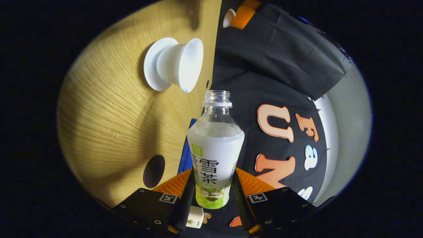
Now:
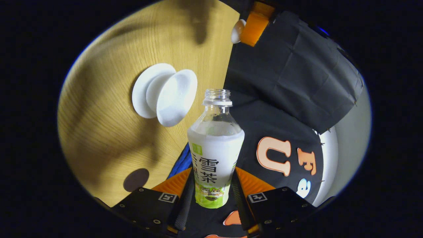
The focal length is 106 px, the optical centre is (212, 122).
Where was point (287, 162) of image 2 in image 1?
[289, 128]
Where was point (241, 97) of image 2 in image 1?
[231, 70]
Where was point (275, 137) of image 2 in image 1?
[272, 104]
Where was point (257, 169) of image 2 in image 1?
[261, 137]
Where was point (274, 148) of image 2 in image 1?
[274, 115]
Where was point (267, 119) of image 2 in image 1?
[261, 88]
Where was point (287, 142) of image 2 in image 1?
[285, 108]
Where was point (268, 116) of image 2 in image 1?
[261, 85]
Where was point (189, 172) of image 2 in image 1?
on the gripper
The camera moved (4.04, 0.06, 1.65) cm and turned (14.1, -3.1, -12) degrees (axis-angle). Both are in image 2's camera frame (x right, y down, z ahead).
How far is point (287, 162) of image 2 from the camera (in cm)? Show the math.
Same point in image 1: (289, 128)
Lens distortion: too large to triangulate
Depth by eye ≈ 53.9 cm
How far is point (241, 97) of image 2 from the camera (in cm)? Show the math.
Same point in image 1: (231, 70)
Lens distortion: too large to triangulate
Depth by eye ≈ 91.1 cm
